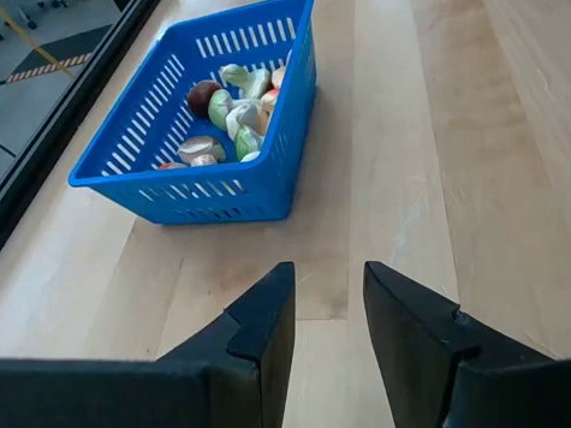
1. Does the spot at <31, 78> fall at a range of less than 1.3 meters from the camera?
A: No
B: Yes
A
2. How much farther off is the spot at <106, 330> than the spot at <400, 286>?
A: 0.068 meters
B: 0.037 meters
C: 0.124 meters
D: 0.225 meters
C
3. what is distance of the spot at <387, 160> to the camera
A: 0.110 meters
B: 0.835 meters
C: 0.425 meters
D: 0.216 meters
D
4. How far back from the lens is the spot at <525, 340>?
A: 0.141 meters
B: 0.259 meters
A
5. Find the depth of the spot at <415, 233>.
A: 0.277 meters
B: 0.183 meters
B
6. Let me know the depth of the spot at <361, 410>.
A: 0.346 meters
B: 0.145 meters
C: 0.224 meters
B
